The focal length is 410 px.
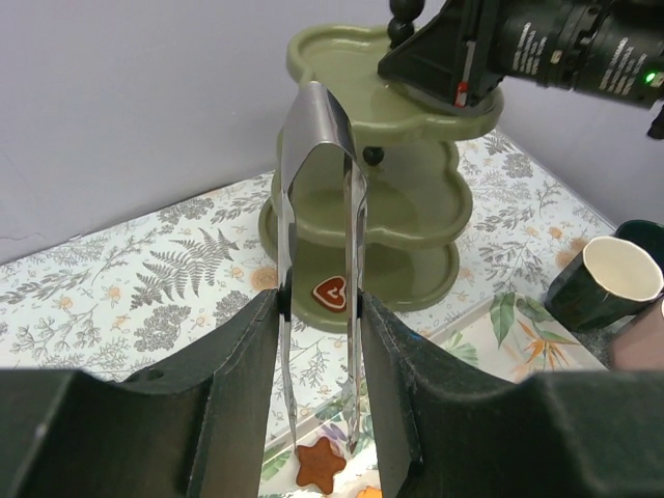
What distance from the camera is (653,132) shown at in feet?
0.764

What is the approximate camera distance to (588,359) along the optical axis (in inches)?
18.79

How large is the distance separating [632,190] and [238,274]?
1.971 ft

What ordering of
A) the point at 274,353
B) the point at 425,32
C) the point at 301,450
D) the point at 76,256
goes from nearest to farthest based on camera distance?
the point at 274,353 → the point at 425,32 → the point at 301,450 → the point at 76,256

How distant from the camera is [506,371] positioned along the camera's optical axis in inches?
18.62

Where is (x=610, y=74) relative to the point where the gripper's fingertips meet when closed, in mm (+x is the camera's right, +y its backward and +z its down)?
(176, -95, -126)

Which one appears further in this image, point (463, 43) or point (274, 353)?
point (463, 43)

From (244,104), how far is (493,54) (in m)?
0.349

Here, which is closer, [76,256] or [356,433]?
[356,433]

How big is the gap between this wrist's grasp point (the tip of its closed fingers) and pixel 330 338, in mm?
355

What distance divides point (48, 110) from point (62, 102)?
1.7 centimetres

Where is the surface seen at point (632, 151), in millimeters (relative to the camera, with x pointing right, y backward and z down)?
(457, -595, -149)

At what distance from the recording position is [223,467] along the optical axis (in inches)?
2.83

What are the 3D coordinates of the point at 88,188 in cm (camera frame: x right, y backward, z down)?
(-29.9, -51.3, -8.2)

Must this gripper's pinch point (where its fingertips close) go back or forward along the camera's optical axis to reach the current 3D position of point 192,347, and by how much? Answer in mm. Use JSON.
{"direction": "back", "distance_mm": 57}

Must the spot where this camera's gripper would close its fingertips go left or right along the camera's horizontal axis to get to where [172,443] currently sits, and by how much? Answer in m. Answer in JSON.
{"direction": "left", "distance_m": 0.019}

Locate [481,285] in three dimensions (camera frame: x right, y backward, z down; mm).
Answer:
(213, -547, 45)

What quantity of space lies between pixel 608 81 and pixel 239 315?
0.883 feet

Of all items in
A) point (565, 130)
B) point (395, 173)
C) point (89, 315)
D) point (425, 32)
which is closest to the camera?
point (425, 32)

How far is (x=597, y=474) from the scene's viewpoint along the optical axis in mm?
29

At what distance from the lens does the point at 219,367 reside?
0.079 m

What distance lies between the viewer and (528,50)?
0.263 meters

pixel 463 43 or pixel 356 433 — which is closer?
pixel 463 43

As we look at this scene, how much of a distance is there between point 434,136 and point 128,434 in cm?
32.6

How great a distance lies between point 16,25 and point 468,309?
558 mm

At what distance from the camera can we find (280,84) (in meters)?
0.547

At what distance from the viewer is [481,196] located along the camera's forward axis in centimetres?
64.0
